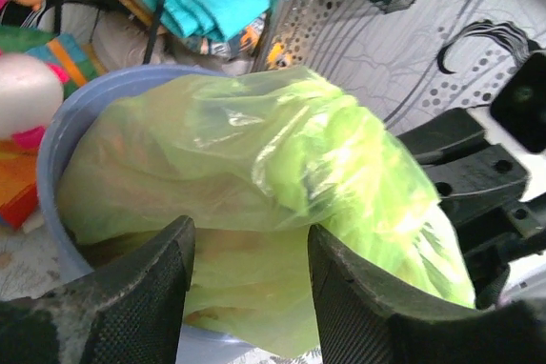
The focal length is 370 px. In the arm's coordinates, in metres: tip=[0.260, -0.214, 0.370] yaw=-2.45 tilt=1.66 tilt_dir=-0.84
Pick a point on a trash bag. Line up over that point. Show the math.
Trash bag: pixel (268, 154)
Where the gripper would land: (250, 227)
Offset right in the image ~ -0.003 m
Offset up in the image ~ 0.017 m
Image right, in the arm's axes = (cos(yaw), sin(yaw)) = (cos(-2.45), sin(-2.45)) = (-0.770, -0.638)
Image up, in the arm's axes = (-sin(yaw), cos(yaw)) = (0.638, -0.770)
Move = offset right * image right + offset up * image up = -0.003 * (-0.770, -0.638) + 0.017 * (0.638, -0.770) = (0.013, -0.011) m
Target = tip + move = (0.260, -0.214) + (0.013, -0.011) = (0.273, -0.225) m
Distance to move = sqrt(0.013**2 + (-0.011)**2) = 0.017 m
Lined up before moving (within 0.02 m)? 0.017 < 0.02, so yes
